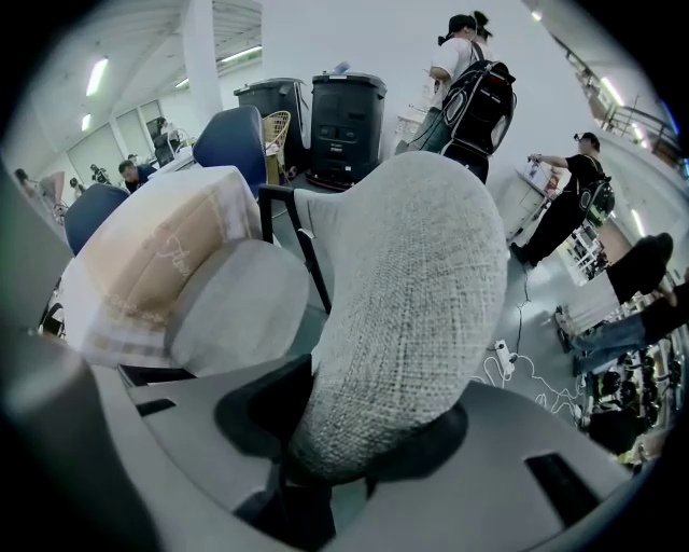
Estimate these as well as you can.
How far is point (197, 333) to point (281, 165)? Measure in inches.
63.8 in

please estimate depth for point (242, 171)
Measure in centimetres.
65.0 cm

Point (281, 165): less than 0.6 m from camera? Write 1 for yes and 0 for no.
0

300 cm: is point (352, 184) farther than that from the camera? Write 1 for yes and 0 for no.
0

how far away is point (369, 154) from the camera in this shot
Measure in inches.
48.6 in

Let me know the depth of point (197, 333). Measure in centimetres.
32.6 cm

